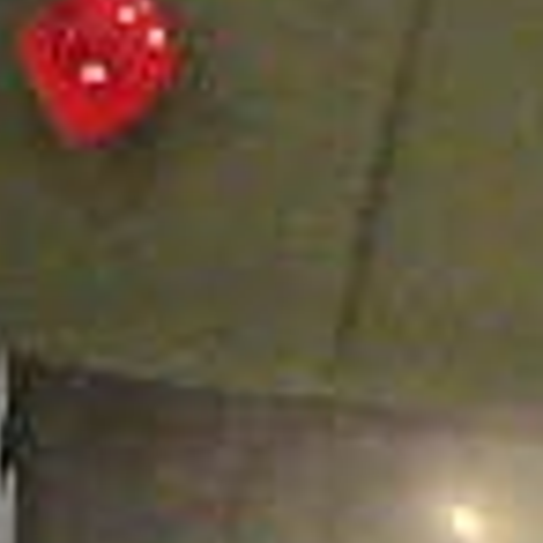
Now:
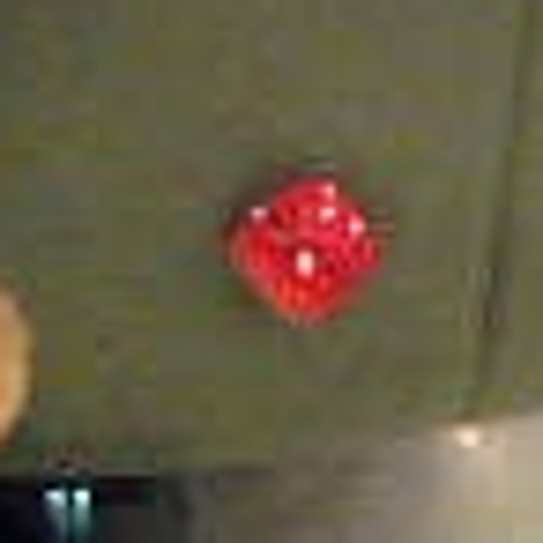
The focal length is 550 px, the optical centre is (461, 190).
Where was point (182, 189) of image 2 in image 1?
out of view
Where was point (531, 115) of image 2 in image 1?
[446, 14]
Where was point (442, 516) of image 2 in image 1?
out of view
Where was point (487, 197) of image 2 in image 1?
[375, 92]
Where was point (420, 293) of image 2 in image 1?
[269, 189]
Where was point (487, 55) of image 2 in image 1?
out of view
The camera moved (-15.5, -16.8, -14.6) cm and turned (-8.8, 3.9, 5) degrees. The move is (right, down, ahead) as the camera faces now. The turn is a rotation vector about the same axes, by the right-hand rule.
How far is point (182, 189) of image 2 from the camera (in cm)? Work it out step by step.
Same point in image 1: out of view, so can't triangulate
Depth by eye ≈ 44.1 cm
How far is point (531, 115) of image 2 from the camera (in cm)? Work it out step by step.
Same point in image 1: (446, 14)
Lens distortion: small
With the camera's turn undone = (446, 14) rotated by (8.8, -3.9, -5) degrees = (386, -82)
Shift in y = -82 - 115 = -197 px
Pixels from centre = -82 - 190 = -272 px
Depth = (focal length × move down - pixels from centre × move ahead) / shift = (550 × (-16.8) - (-272) × (-14.6)) / (-197) = (-9240 - 3971.2) / (-197) = -13211.2 / (-197) = 67.1 cm
